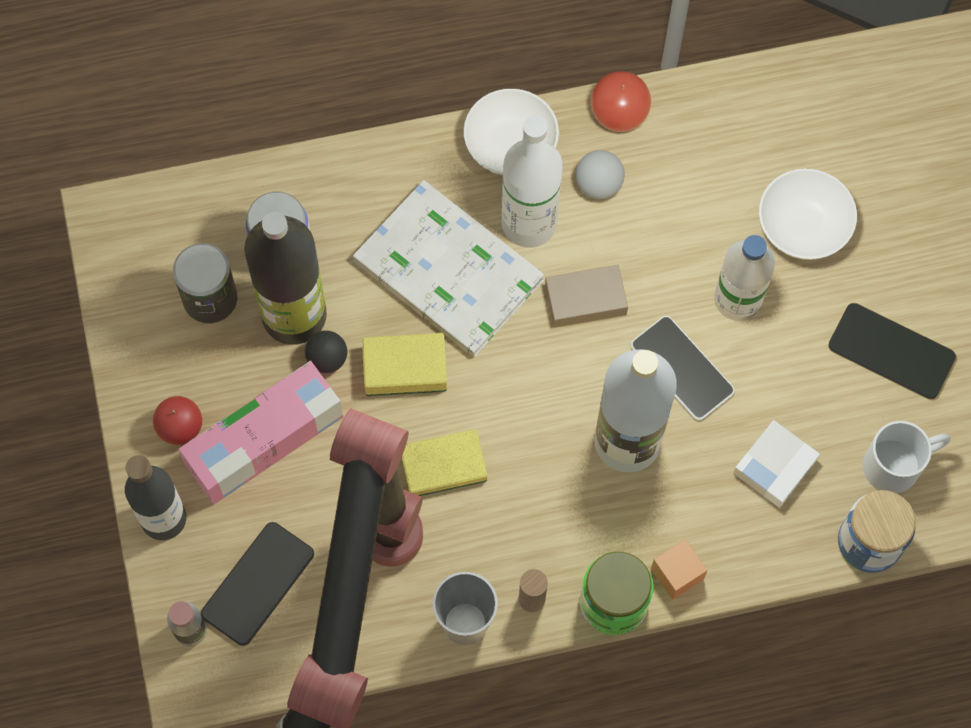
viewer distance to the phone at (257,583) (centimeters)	281
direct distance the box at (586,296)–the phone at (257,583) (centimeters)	58
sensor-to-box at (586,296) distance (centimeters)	292
